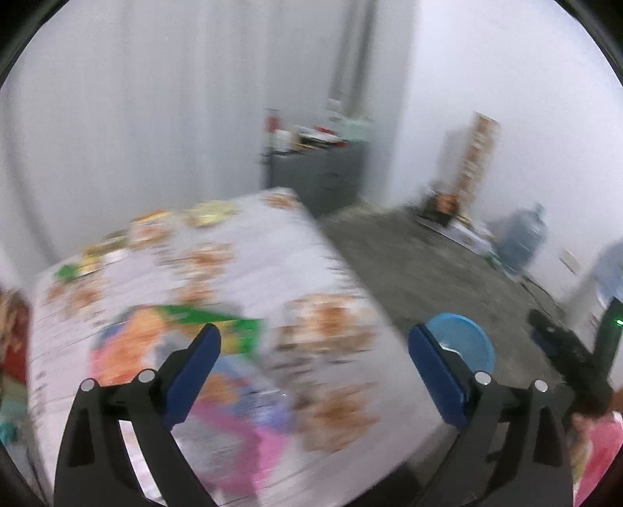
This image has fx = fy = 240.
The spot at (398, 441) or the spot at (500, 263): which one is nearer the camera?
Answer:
the spot at (398, 441)
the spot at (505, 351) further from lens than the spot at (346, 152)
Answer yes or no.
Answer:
no
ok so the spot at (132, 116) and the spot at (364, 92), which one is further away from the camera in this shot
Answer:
the spot at (364, 92)
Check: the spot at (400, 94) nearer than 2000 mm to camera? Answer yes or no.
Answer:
yes
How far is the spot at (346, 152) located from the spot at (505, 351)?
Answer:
1270 mm
